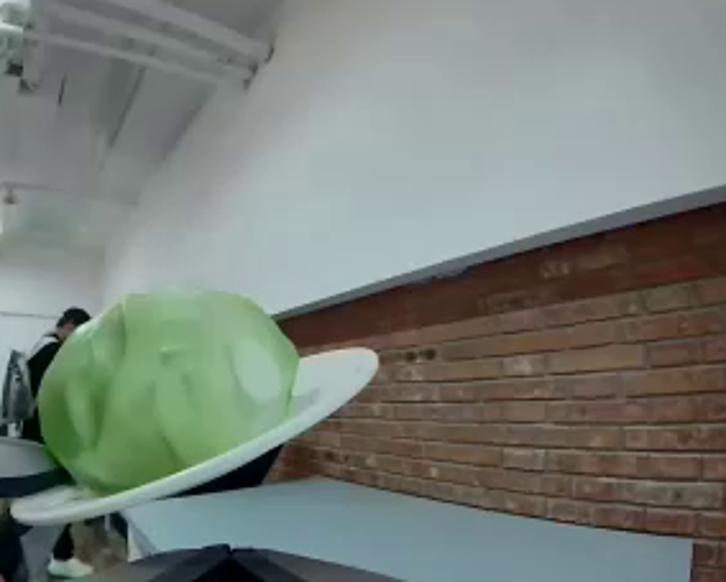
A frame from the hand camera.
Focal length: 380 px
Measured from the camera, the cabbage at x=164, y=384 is 9 cm away.
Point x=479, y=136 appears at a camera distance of 102 cm.
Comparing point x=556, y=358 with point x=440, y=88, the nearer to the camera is point x=556, y=358.
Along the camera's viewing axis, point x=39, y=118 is 177 cm out.
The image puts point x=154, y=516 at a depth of 77 cm.
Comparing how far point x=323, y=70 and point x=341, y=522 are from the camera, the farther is point x=323, y=70.
